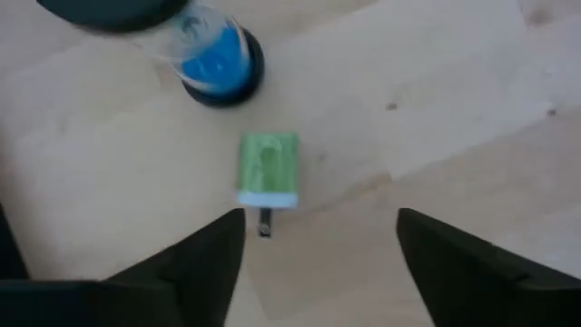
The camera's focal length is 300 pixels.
Identify whether the blue hourglass located at (218, 63) is left or right of the gripper in the image.
left
How far ahead of your fingertips is the small prong located at (265, 222), counting only the way the gripper faces? Measure in metres. Roughly is fine. Just the number.
0.04
depth from camera for the blue hourglass located at (218, 63)
Measure in metres. Roughly is fine. Just the number.
0.13
Does the small prong located at (265, 222) lie left or right of the jaws?
left
How much up-down offset separates the blue hourglass located at (218, 63) from the TCP's approach line in the tool frame? Measure in metres. Roughly is fine.
0.05 up
